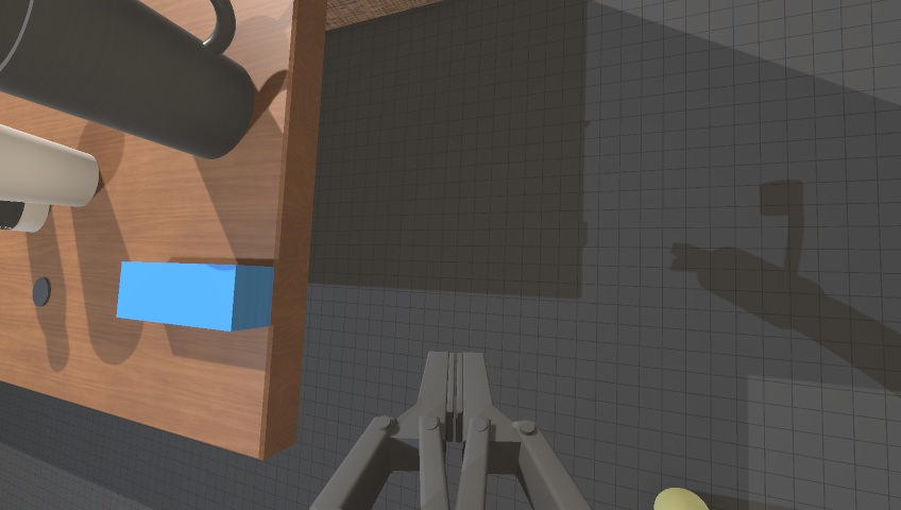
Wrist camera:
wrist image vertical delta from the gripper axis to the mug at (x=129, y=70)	116 millimetres up
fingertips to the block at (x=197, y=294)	159 millimetres
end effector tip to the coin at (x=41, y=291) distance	392 millimetres
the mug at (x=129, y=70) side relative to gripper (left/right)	left
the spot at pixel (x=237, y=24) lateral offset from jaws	156 millimetres left
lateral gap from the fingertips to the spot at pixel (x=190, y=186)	191 millimetres left
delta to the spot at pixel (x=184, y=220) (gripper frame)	195 millimetres left, 24 millimetres up, 115 millimetres forward
